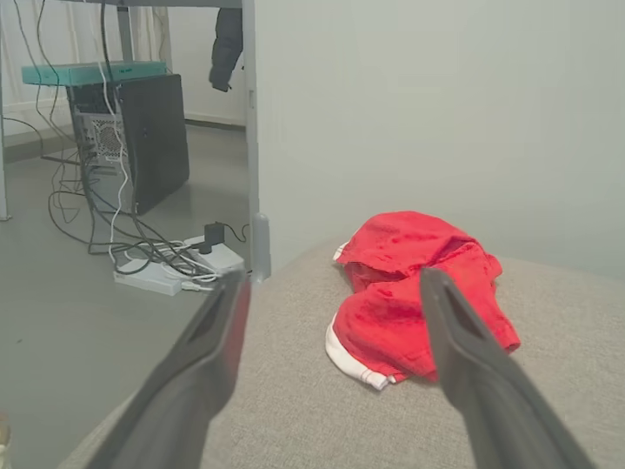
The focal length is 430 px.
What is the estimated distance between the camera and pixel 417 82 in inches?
29.29

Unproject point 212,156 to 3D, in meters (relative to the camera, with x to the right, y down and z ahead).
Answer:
(-0.579, -0.457, 2.576)

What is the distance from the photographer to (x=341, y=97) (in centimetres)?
81.3

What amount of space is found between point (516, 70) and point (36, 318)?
115.3cm

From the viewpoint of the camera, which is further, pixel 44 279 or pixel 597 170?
pixel 44 279

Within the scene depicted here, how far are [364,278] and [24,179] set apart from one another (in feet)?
6.929

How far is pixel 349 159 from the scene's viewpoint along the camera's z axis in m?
0.849

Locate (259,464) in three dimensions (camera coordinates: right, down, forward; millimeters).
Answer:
(-31, 137, 251)

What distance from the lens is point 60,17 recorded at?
2.613 m

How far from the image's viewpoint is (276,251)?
1010 mm

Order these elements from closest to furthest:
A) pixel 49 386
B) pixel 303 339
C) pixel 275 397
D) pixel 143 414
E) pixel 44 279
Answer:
pixel 143 414
pixel 275 397
pixel 303 339
pixel 49 386
pixel 44 279

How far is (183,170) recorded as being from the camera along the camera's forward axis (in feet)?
6.695

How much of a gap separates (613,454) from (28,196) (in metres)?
2.097

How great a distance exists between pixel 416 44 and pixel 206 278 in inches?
31.41

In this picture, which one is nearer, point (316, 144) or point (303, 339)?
point (303, 339)

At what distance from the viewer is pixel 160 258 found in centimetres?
127.1

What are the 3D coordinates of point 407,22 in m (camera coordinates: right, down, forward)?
(0.160, -0.356, 0.718)

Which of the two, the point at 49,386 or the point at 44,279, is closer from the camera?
the point at 49,386

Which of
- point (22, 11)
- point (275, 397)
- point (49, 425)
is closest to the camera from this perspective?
point (275, 397)

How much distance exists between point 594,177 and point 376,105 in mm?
390

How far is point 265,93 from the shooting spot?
2.883 ft

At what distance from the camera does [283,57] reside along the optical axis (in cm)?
83.5

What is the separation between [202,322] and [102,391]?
885mm
